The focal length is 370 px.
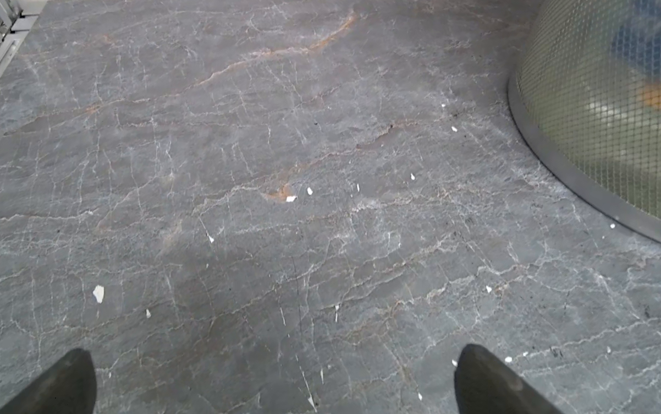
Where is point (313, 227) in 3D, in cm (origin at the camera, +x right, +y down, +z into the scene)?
(-1.3, 1.1, 24.3)

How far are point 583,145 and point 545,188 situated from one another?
3.3 cm

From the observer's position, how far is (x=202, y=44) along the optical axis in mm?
331

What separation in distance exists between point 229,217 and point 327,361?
101 mm

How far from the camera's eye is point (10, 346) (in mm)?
190

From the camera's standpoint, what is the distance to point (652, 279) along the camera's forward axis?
9.67 inches

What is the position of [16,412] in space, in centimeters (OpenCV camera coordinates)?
(-6.1, 3.7, 6.8)

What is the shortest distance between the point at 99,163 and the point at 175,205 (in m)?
0.07

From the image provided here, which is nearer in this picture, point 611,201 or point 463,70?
point 611,201

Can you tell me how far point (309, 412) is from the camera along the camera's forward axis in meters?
0.19

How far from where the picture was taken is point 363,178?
26.5cm

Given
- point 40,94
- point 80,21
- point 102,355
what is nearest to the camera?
point 102,355

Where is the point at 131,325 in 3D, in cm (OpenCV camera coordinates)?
(-11.3, 6.2, 20.3)

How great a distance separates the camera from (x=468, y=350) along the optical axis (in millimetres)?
102

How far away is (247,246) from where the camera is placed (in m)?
0.23

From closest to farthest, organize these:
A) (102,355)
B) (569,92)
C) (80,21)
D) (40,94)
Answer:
(102,355), (569,92), (40,94), (80,21)

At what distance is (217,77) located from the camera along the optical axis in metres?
0.31

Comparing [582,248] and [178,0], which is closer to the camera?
[582,248]

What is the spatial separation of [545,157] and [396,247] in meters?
0.13

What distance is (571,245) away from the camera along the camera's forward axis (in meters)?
0.25

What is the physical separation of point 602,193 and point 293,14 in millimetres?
289

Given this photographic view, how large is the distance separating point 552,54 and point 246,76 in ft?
0.74
